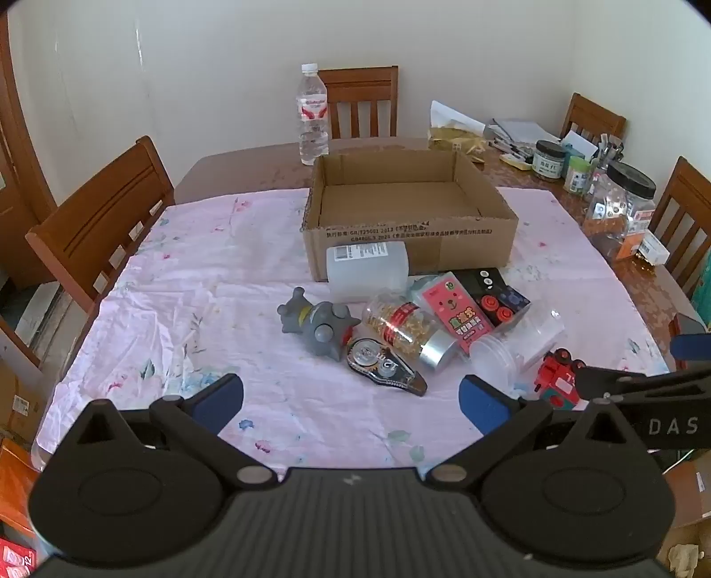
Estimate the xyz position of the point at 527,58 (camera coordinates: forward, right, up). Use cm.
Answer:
(106.6, 81.4, 111.2)

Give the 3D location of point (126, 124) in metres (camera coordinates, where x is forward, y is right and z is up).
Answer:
(1.165, -1.097, 0.846)

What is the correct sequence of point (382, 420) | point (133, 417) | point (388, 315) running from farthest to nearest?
point (388, 315) > point (382, 420) > point (133, 417)

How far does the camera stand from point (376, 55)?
110.8 centimetres

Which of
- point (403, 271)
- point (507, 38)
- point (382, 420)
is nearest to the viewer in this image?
point (382, 420)

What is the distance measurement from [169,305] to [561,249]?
564mm

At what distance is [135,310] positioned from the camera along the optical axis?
1.227 feet

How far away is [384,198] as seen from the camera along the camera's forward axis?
521mm

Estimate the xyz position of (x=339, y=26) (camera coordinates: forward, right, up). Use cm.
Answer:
(100.5, -5.1, 110.3)

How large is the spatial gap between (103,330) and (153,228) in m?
0.245

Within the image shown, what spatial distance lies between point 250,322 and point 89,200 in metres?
0.449

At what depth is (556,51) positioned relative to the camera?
100.9 centimetres

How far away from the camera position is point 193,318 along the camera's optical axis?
0.362 m

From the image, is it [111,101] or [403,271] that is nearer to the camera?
[403,271]

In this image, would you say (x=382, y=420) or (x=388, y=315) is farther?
(x=388, y=315)

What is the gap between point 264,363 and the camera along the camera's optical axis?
0.321m

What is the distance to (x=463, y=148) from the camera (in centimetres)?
64.2

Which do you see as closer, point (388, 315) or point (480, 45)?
point (388, 315)

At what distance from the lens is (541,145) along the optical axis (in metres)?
0.574

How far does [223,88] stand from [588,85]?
1.683 metres

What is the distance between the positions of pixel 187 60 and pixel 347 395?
1.505 metres

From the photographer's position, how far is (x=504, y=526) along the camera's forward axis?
0.041m

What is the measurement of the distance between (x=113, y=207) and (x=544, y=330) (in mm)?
742
